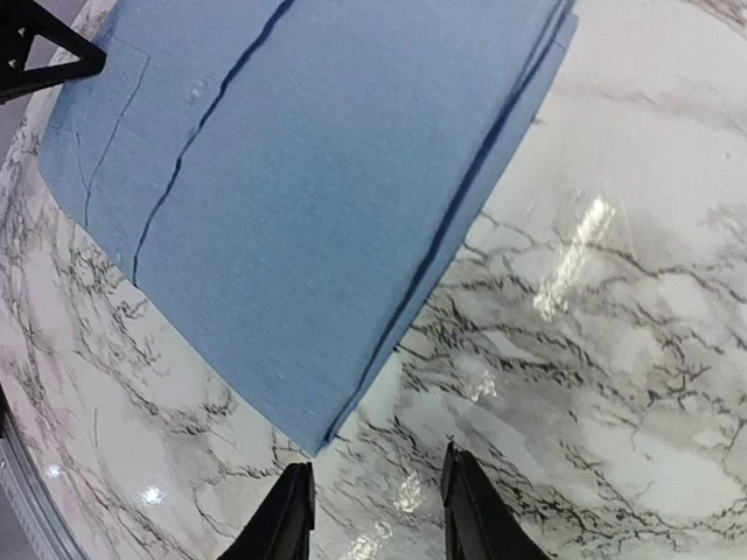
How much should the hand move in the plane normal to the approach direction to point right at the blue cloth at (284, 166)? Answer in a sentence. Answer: To center the blue cloth at (284, 166) on the tool axis, the gripper moves 1.3 inches left and 2.3 inches up.
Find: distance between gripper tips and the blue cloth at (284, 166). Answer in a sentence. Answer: Measured at the fingertips, my distance to the blue cloth is 4.8 inches.
